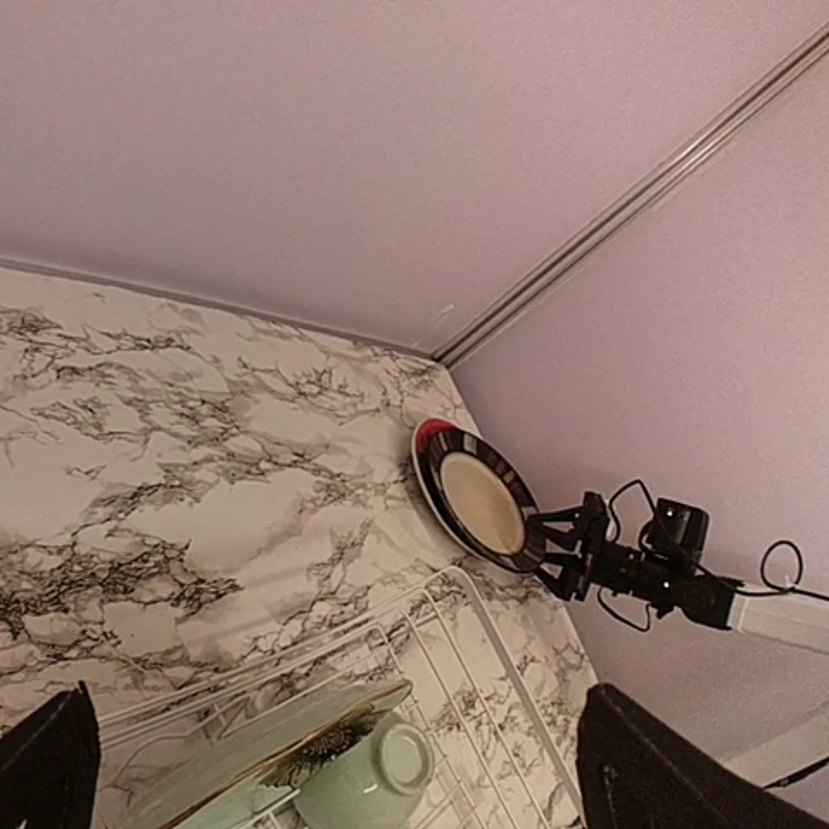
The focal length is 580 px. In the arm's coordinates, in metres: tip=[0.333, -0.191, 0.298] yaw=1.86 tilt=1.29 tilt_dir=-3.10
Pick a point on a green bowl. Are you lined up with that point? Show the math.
Green bowl: at (372, 786)
Going straight down, the gripper lands at: (9, 794)
Offset right in the image: about 0.210 m
Offset up in the image: about 0.037 m
Image right, in the arm's axes = (cos(yaw), sin(yaw)) = (cos(1.86), sin(1.86)) = (-0.285, 0.958)
Image up, in the arm's axes = (-sin(yaw), cos(yaw)) = (-0.958, -0.285)
Move = offset right * image right + offset up * image up = 0.210 * (-0.285, 0.958) + 0.037 * (-0.958, -0.285) = (-0.095, 0.191) m
Target = tip + move = (0.333, -0.191) + (-0.095, 0.191) = (0.238, 0.000) m
Length of the move = sqrt((-0.095)^2 + 0.191^2) = 0.213 m
Lined up (within 0.02 m)? 0.213 >= 0.02, so no
